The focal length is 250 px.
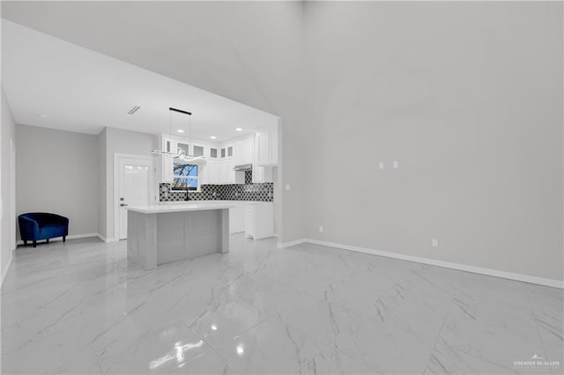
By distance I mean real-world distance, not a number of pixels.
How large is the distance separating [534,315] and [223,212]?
13.3 ft

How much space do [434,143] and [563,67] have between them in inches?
60.2

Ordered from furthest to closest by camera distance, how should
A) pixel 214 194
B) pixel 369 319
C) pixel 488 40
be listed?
pixel 214 194, pixel 488 40, pixel 369 319

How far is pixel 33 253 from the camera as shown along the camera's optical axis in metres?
4.38

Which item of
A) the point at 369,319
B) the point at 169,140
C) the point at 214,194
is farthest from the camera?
the point at 214,194

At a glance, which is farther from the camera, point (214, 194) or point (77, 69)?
point (214, 194)

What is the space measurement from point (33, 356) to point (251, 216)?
13.8 ft

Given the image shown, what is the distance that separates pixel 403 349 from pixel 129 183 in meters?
6.08

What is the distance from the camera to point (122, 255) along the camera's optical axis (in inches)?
169

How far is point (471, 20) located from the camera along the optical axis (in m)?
3.49

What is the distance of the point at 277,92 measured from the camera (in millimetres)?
4773

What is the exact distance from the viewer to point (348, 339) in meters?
1.88

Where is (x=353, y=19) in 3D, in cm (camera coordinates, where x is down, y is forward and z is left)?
(-311, 467, -133)

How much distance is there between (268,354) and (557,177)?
12.6 feet

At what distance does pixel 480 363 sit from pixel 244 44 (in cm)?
464

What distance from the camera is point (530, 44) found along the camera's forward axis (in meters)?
3.13

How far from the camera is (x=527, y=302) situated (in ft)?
8.39

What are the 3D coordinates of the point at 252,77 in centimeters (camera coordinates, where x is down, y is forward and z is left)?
(-186, 427, 50)

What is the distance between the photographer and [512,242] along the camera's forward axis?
10.7 ft

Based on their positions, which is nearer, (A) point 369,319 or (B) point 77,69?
(A) point 369,319

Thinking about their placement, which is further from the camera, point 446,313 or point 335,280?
point 335,280

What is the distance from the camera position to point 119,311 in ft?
7.54

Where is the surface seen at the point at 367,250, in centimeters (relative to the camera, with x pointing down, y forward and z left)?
(112, 450, -153)
